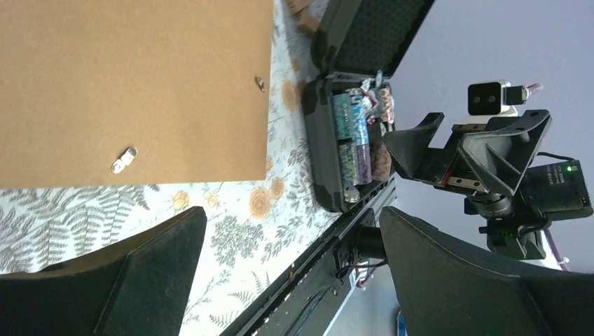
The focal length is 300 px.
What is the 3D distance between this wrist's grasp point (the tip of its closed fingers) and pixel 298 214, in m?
0.315

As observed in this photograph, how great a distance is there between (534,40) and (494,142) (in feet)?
1.725

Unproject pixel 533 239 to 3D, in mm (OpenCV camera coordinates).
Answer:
(312, 91, 395)

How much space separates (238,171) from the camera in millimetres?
342

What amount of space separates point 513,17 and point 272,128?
1.976 ft

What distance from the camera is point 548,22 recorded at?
0.609m

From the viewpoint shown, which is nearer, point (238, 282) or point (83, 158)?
point (83, 158)

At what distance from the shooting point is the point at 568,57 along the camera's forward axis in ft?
2.002

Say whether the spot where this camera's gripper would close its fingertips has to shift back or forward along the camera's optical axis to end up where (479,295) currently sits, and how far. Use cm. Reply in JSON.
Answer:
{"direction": "back", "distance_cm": 7.9}

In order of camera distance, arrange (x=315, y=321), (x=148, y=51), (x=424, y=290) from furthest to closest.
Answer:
1. (x=315, y=321)
2. (x=148, y=51)
3. (x=424, y=290)

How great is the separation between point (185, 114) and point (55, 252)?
0.497ft

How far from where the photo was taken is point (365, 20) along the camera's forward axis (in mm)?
449

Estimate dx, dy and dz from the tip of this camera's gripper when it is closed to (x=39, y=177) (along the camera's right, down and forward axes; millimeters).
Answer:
(-162, -15, 39)

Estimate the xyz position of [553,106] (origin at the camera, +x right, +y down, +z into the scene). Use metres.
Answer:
(0.554, -0.142, 0.646)

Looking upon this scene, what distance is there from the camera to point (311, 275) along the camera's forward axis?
477 mm

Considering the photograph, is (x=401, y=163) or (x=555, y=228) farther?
(x=555, y=228)

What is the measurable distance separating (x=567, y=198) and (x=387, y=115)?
1.154 ft

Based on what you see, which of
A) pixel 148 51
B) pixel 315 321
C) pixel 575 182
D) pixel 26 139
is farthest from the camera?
pixel 315 321

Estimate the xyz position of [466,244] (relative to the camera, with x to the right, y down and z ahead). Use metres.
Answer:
(0.053, 0.023, 0.094)

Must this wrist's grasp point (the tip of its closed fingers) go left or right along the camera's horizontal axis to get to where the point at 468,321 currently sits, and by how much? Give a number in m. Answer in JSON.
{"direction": "right", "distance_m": 0.044}

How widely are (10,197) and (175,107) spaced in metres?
0.137

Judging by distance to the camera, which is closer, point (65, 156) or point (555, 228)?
point (65, 156)

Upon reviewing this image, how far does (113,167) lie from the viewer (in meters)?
0.226

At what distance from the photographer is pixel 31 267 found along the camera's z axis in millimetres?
196

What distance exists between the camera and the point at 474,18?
2.186ft

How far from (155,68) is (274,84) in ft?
0.609

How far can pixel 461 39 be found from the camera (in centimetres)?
69.1
